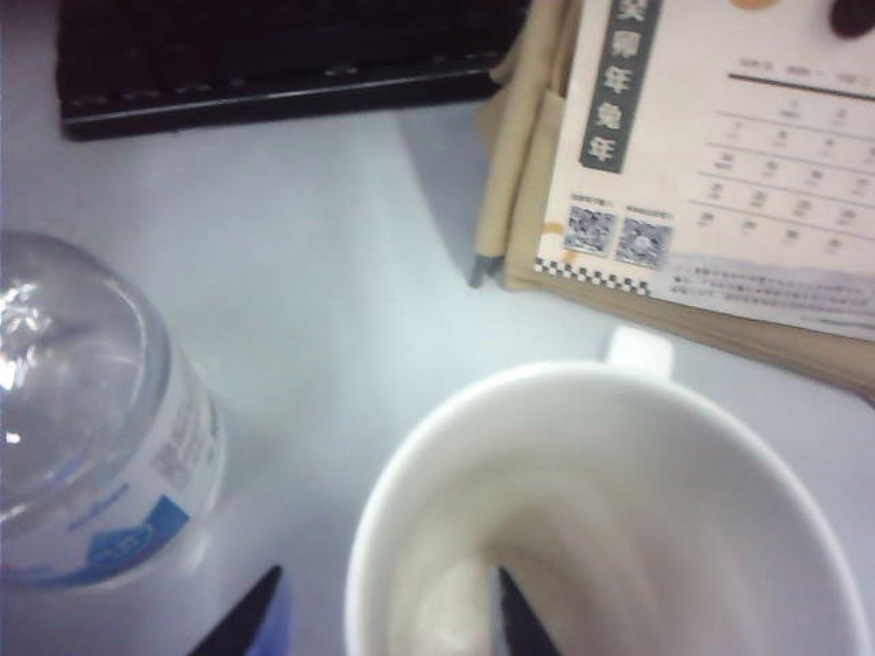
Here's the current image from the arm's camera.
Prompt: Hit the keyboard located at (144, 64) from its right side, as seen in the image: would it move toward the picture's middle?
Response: no

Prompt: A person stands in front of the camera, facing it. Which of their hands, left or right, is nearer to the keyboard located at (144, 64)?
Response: right

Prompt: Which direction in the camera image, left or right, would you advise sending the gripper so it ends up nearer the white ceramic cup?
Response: right

